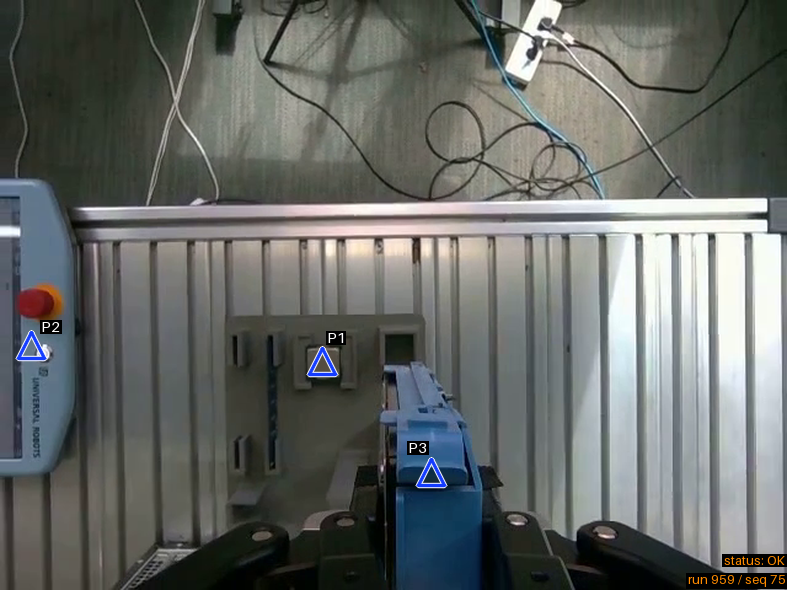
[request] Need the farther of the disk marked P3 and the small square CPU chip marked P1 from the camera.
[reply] small square CPU chip
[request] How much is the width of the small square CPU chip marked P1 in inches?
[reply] 1.3
